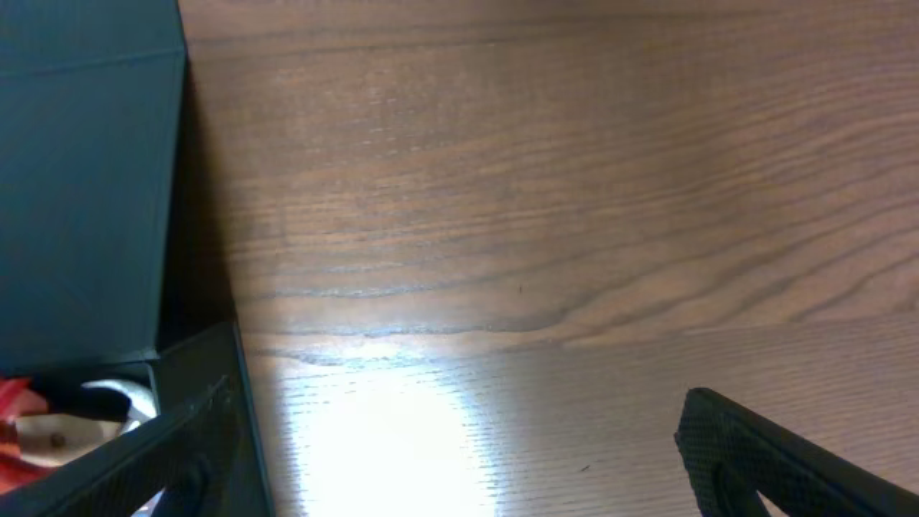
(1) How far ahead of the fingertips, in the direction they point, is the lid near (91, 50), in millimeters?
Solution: Roughly 230 mm
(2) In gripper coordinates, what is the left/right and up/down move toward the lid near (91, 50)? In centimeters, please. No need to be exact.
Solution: 22 cm to the left; 7 cm up
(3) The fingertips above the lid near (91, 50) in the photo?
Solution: No
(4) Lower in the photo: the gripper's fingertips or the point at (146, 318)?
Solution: The gripper's fingertips
